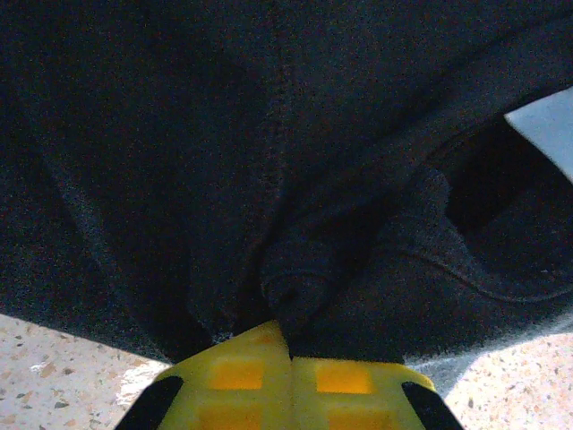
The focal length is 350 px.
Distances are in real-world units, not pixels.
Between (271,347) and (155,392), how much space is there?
2.5 centimetres

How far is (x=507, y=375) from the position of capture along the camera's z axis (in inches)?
7.00

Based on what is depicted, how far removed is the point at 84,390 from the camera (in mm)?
113

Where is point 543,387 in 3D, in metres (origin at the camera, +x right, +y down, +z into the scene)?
(0.140, 0.094, 0.188)

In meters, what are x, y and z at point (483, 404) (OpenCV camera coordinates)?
(0.099, 0.095, 0.173)

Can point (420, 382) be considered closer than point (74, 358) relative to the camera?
Yes

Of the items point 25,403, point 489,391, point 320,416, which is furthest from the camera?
point 489,391

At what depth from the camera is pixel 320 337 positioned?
0.076 m

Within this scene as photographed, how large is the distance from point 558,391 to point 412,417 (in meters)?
0.203

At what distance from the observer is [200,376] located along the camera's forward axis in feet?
0.211

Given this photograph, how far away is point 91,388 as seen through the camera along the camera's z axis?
0.373 feet

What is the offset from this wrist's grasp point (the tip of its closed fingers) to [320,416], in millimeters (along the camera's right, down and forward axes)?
(4, -2, -38)

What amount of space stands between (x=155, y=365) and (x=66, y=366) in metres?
0.027

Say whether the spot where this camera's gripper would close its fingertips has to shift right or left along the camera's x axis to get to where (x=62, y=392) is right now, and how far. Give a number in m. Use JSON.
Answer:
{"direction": "left", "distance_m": 0.073}

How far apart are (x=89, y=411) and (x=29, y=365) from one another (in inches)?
0.96

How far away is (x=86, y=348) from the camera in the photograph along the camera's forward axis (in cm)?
11.3

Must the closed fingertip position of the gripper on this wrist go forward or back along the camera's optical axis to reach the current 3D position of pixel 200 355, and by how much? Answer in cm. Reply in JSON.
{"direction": "back", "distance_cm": 2.1}

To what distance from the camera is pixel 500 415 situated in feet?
0.582

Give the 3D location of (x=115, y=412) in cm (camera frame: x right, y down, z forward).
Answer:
(-5.8, 6.7, 11.7)

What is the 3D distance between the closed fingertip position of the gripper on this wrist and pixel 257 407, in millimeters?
37

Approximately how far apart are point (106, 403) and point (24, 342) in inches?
1.28

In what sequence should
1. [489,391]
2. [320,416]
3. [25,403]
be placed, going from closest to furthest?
[320,416] → [25,403] → [489,391]

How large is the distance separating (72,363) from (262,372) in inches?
3.14

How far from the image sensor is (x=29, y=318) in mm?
104

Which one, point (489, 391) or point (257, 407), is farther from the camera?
point (489, 391)

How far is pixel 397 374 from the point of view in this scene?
64 mm
